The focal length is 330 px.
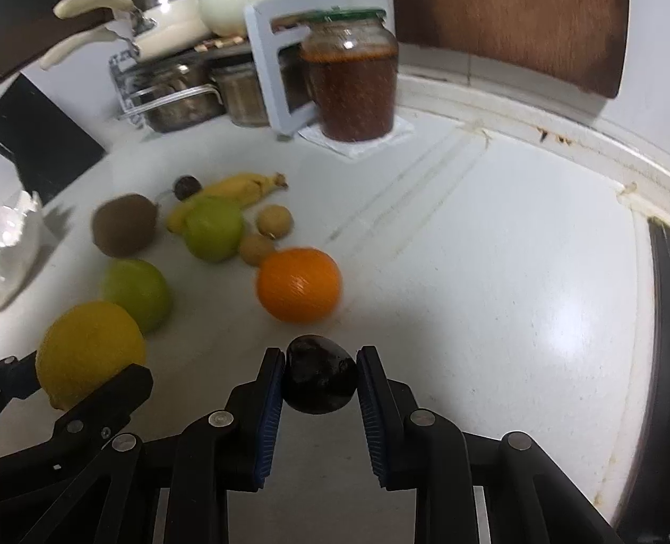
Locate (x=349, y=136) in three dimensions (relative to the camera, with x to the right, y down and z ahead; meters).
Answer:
(0.017, -0.144, 0.330)

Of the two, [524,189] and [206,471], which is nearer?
[206,471]

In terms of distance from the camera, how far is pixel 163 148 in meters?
0.415

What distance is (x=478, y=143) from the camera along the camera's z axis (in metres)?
0.322

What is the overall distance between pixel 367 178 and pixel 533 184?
163mm

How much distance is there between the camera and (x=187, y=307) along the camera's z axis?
21.0cm

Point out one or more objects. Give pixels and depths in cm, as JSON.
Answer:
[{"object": "small dark fruit", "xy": [320, 374], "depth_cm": 10.7}]

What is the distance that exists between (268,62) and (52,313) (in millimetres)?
325

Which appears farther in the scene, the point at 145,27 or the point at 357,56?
the point at 145,27

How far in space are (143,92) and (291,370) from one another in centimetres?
47.6

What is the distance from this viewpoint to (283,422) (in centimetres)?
15.3

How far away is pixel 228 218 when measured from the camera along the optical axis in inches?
8.44

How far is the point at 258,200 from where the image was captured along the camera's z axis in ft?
0.927

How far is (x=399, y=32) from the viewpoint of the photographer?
31.2cm

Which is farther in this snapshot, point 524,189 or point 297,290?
point 524,189

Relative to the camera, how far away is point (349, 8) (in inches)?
13.42

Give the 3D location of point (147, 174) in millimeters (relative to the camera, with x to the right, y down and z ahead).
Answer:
(-244, -128, 365)

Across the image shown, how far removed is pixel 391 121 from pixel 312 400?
315mm
